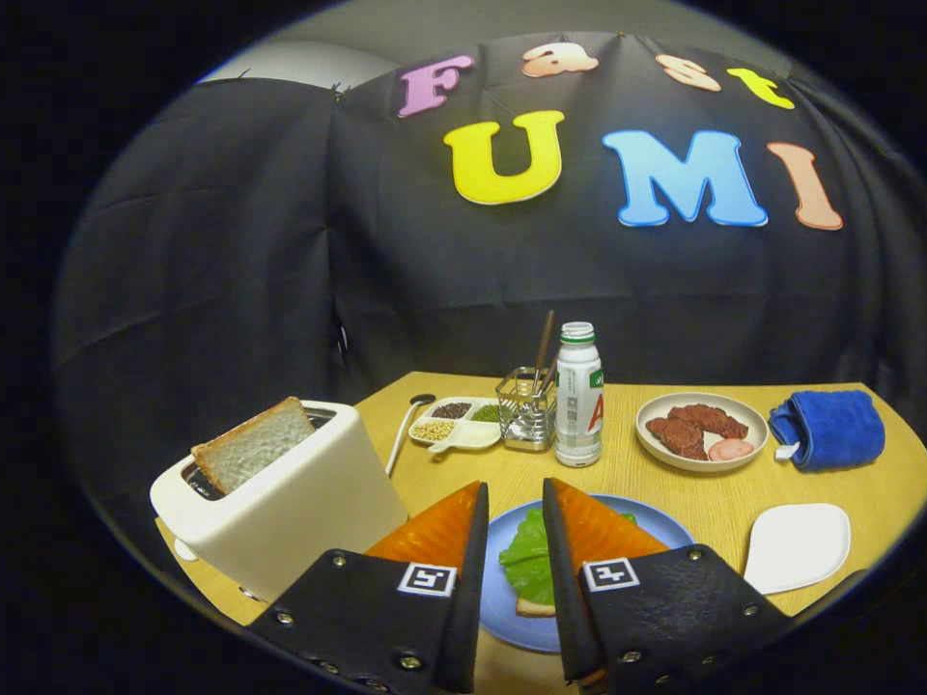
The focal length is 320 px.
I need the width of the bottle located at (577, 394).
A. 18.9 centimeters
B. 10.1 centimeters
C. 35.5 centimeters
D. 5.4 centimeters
D
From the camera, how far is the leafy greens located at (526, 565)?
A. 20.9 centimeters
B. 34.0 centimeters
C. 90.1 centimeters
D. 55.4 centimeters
A
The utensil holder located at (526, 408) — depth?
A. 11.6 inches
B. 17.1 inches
B
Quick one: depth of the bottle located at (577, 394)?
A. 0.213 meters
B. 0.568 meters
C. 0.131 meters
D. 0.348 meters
D
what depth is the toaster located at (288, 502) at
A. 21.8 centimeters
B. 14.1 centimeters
B
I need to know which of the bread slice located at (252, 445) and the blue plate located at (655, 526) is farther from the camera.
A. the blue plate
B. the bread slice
A
